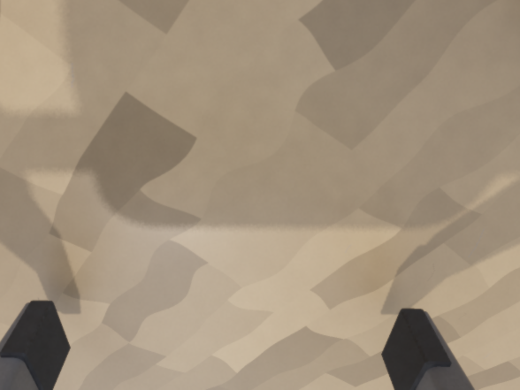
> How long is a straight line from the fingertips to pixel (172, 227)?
3.8 centimetres
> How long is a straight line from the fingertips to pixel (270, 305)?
1.8 centimetres
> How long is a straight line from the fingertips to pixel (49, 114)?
7.9 centimetres
